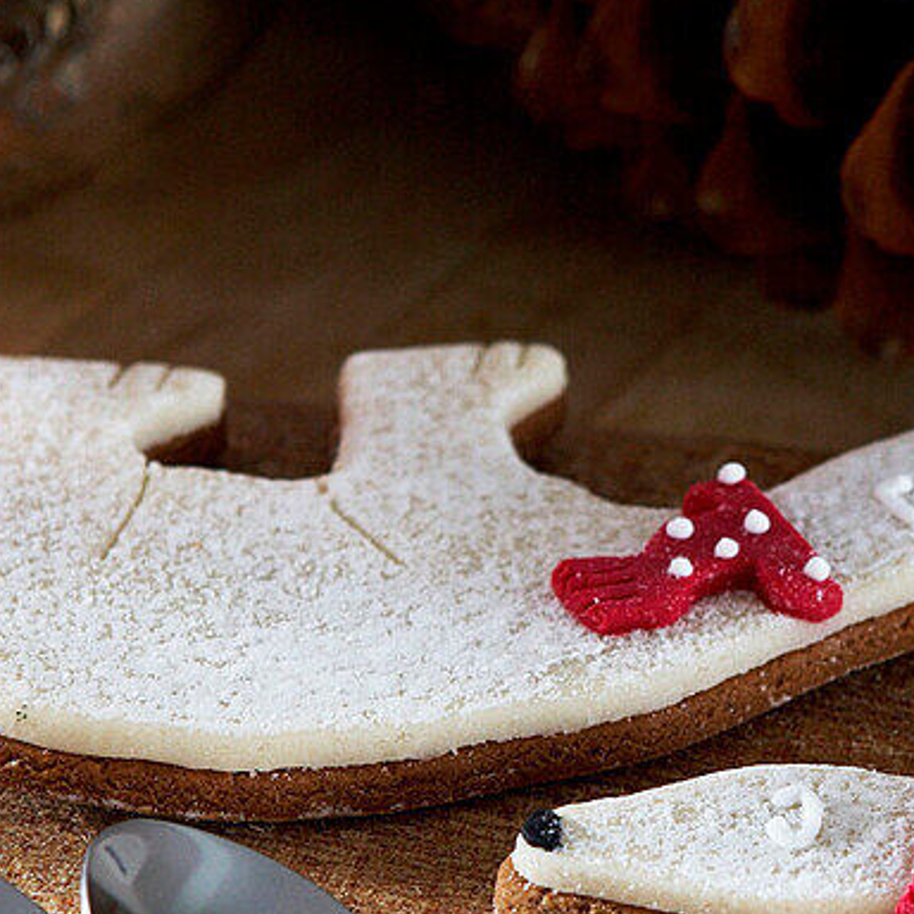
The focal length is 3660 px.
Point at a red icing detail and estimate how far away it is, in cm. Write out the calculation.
Pixel: (708, 570)
Edges: (553, 589), (812, 548)
Size in pixels = √((812 − 553)² + (589 − 548)²) = 262 px
Actual size ≈ 2.9 cm
Depth = focal length × actual size / size in pixels = 3660 × 2.9 / 262 = 40.5 cm
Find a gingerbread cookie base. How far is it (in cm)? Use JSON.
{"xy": [470, 760], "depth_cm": 38.8}
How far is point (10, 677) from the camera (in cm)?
38.6
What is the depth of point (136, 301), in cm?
50.9
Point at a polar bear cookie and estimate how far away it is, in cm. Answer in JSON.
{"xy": [389, 586], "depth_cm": 40.6}
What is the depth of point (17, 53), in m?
0.467
